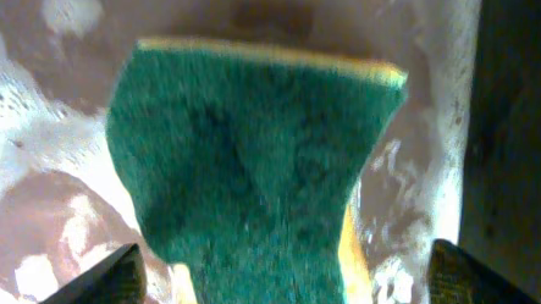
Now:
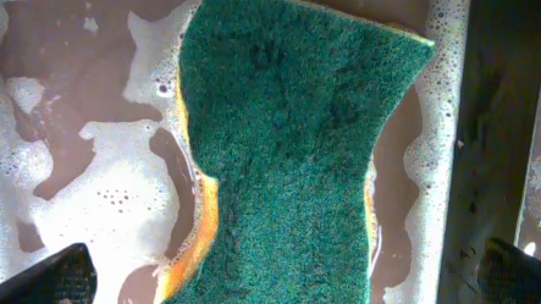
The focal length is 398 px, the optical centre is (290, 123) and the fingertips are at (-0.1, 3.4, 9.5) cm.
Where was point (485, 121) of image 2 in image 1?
[500, 131]
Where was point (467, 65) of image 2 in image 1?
[478, 64]
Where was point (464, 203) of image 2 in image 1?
[479, 227]
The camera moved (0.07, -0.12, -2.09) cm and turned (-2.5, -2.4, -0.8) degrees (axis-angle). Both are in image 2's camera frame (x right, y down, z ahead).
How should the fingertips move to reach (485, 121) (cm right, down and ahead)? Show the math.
In image 1: (500, 131)
Lens distortion: small
With the camera's turn undone = (500, 131) rotated by (2.5, 2.4, 0.8) degrees = (522, 117)
Disparity in x = 522 - 485 = 37 px
Pixels from centre = 522 - 290 = 232 px
Depth = (focal length × move right - pixels from centre × move ahead) / disparity = (398 × 0.07 - 232 × (-2.09)) / 37 = (27.86 - (-484.88)) / 37 = 512.74 / 37 = 13.9 cm
Right of the camera = (x - centre x) × depth / focal length = (485 - 290) × 13.9 / 398 = 6.8 cm
Down from the camera = (y - centre y) × depth / focal length = (121 - 123) × 13.9 / 398 = -0.1 cm
From the fingertips = (right, down, depth) - fingertips = (6.8, -0.1, 13.9) - (-0.1, 3.4, 9.5) = (6.9, -3.5, 4.4) cm
Between the fingers? no
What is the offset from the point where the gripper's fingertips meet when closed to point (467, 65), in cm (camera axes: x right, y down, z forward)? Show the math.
In image 1: (478, 64)
Lens distortion: small
With the camera's turn undone = (478, 64) rotated by (2.5, 2.4, 0.8) degrees = (501, 48)
Disparity in x = 501 - 467 = 34 px
Pixels from centre = 501 - 290 = 211 px
Depth = (focal length × move right - pixels from centre × move ahead) / disparity = (398 × 0.07 - 211 × (-2.09)) / 34 = (27.86 - (-440.99)) / 34 = 468.85 / 34 = 13.8 cm
Right of the camera = (x - centre x) × depth / focal length = (467 - 290) × 13.8 / 398 = 6.1 cm
Down from the camera = (y - centre y) × depth / focal length = (65 - 123) × 13.8 / 398 = -2.0 cm
From the fingertips = (right, down, depth) - fingertips = (6.1, -2.0, 13.8) - (-0.1, 3.4, 9.5) = (6.2, -5.4, 4.3) cm
Between the fingers? no
